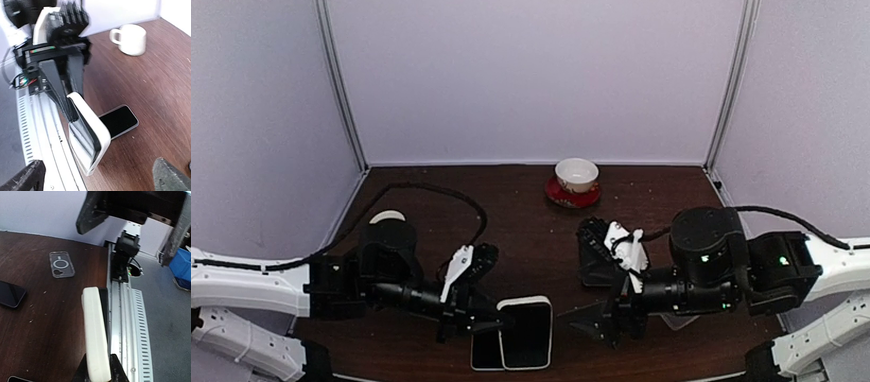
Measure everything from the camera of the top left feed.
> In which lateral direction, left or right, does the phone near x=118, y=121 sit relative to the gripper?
Right.
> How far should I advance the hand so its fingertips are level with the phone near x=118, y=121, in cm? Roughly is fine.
Approx. 26 centimeters.
